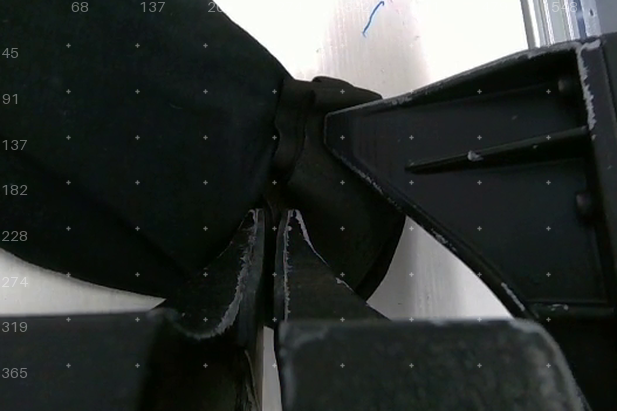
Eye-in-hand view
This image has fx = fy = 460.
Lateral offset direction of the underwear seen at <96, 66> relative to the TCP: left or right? Left.
